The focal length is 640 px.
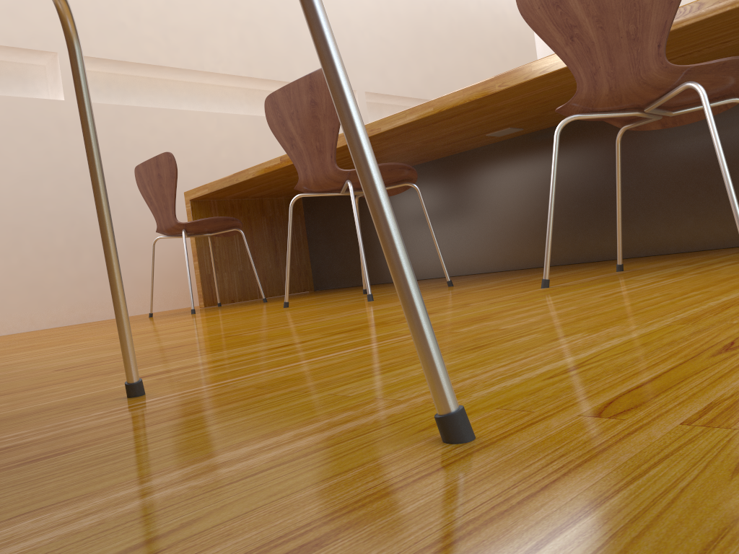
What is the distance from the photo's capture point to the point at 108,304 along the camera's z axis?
139 inches

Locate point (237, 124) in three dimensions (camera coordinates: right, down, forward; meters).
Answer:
(-0.87, -1.00, 4.19)

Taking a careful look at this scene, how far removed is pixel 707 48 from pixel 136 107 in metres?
3.06

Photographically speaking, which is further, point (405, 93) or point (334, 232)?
point (405, 93)

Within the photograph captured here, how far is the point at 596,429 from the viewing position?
1.06ft

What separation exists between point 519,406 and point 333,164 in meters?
1.60

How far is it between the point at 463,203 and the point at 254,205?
48.7 inches

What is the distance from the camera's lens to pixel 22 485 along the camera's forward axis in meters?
0.36

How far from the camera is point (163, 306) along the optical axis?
375 cm

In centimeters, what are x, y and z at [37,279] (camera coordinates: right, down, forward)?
(-171, 1, 330)

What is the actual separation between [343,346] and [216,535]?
0.57 metres

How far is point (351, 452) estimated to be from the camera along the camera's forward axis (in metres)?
0.34

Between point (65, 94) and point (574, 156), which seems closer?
point (574, 156)

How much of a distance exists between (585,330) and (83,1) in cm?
378

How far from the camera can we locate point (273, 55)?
175 inches

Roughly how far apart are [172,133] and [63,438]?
367 centimetres

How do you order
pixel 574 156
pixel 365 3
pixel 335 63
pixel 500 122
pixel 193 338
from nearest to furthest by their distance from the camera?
pixel 335 63, pixel 193 338, pixel 500 122, pixel 574 156, pixel 365 3

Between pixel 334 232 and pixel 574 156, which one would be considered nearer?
pixel 574 156

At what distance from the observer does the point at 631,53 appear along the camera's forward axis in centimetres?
125

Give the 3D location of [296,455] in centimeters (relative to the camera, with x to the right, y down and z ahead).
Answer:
(-4, 10, 35)

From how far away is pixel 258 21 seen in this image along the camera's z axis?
14.4ft

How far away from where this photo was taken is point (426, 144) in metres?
2.59

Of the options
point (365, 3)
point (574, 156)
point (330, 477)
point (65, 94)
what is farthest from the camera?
point (365, 3)
